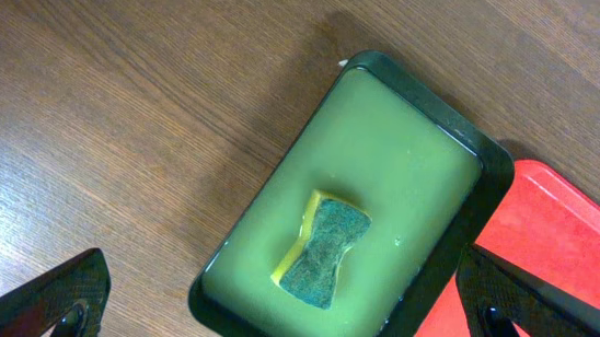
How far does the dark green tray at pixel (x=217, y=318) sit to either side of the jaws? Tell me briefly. Approximately 0.059 metres left.
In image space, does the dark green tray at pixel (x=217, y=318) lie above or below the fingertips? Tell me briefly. In the picture, the dark green tray at pixel (x=217, y=318) is below the fingertips.
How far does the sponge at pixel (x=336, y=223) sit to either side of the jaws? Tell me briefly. Approximately 0.045 metres right.
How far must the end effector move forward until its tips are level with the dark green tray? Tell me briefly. About 0.138 metres.
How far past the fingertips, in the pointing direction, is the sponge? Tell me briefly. 0.179 metres.
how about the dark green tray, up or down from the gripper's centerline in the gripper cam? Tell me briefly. Go down to aim at the dark green tray.
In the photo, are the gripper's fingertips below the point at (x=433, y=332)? No.
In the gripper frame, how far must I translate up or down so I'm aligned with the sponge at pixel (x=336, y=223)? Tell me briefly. Move 0.132 metres down.
